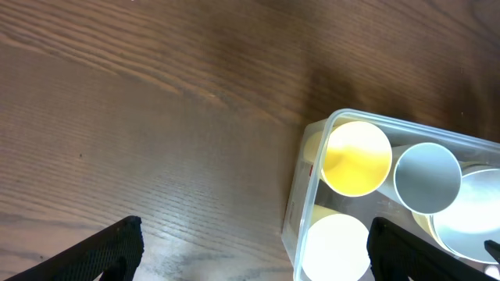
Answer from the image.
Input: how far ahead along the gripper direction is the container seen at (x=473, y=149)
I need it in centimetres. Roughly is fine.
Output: About 17 cm along the axis.
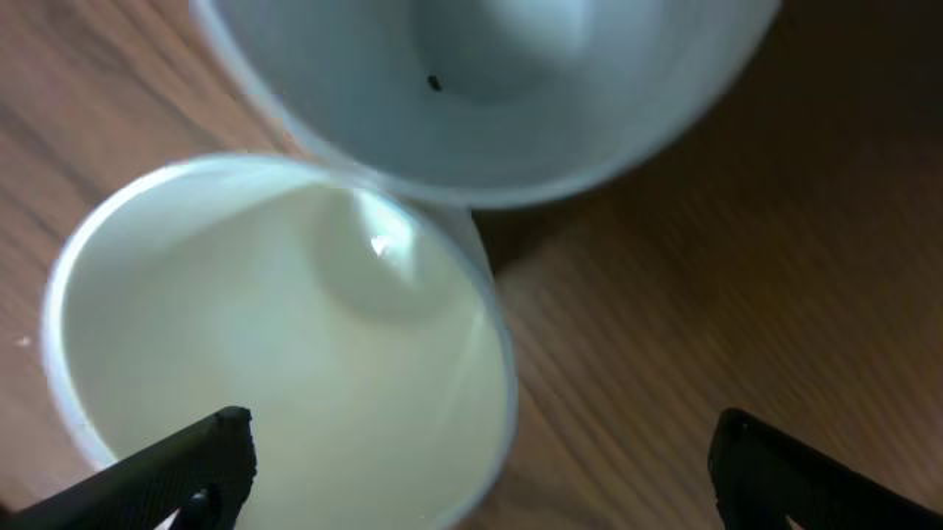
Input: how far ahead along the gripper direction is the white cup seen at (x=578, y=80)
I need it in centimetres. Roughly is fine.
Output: About 7 cm along the axis.
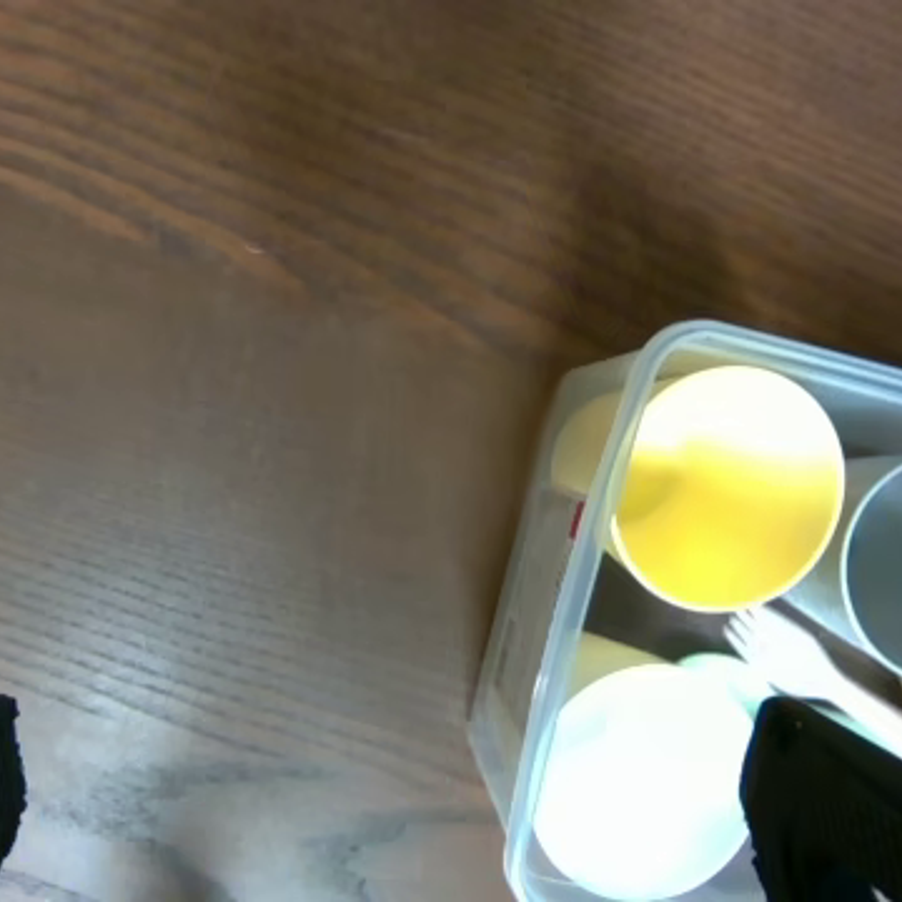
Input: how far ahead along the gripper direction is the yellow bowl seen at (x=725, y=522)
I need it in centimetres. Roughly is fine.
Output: About 18 cm along the axis.
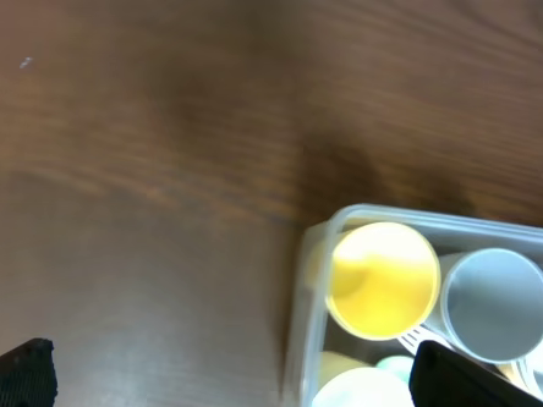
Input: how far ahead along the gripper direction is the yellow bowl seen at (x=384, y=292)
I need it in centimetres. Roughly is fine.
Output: About 17 cm along the axis.
